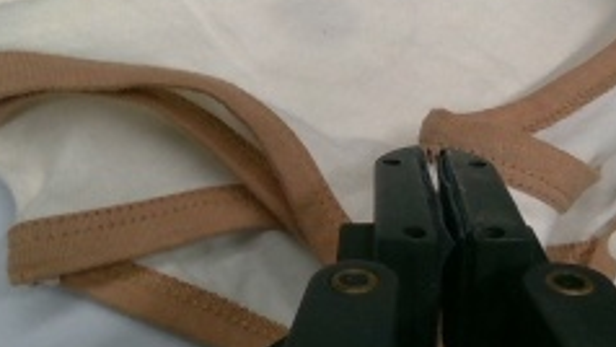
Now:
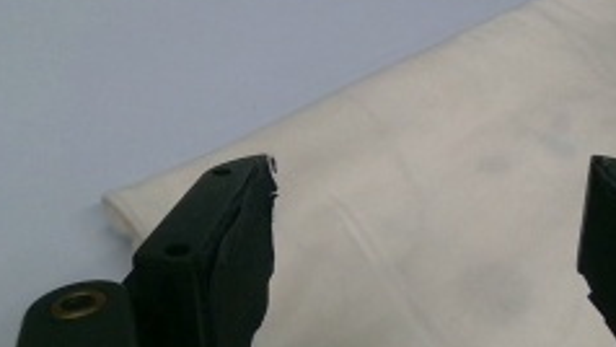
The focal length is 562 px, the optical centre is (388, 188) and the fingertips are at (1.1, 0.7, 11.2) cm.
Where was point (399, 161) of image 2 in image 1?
out of view
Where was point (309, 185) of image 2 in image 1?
out of view
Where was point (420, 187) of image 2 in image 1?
out of view
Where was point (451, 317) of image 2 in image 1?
[260, 34]
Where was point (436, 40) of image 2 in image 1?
out of view
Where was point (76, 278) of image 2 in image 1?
out of view
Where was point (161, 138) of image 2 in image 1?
out of view
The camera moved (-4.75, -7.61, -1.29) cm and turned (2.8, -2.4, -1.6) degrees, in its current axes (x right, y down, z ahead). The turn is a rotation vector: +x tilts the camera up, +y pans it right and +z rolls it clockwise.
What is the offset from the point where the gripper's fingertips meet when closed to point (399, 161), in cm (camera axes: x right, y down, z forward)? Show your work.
Match in image 1: out of view, so can't triangulate
Depth by eye ≈ 19.6 cm
Right of the camera = (x - centre x) × depth / focal length = (399 - 388) × 19.6 / 562 = 0.4 cm
Down from the camera = (y - centre y) × depth / focal length = (161 - 188) × 19.6 / 562 = -0.9 cm
Offset = (right, down, depth) - fingertips = (0.4, -0.9, 19.6) - (1.1, 0.7, 11.2) = (-0.7, -1.6, 8.4) cm
Between the fingers? no
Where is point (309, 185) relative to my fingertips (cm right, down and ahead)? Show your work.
Match in image 1: out of view, so can't triangulate
Depth by eye ≈ 18.2 cm
Right of the camera = (x - centre x) × depth / focal length = (309 - 388) × 18.2 / 562 = -2.6 cm
Down from the camera = (y - centre y) × depth / focal length = (185 - 188) × 18.2 / 562 = -0.1 cm
Offset = (right, down, depth) - fingertips = (-2.6, -0.1, 18.2) - (1.1, 0.7, 11.2) = (-3.7, -0.8, 7.0) cm
Between the fingers? no
